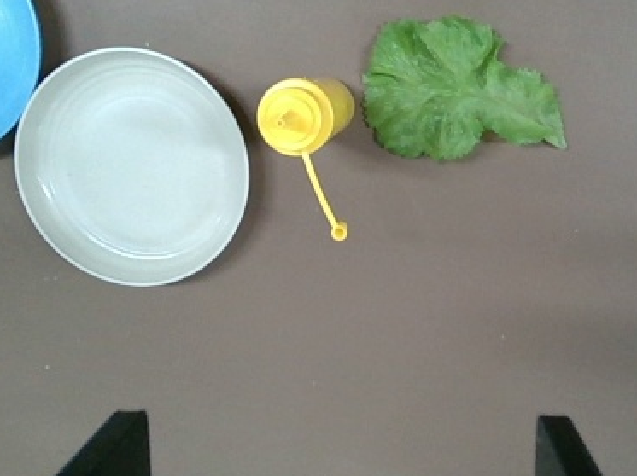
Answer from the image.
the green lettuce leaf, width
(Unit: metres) ~0.144 m.
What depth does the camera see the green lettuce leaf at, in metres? ~0.519 m.
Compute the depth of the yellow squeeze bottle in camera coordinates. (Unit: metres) ~0.390 m.
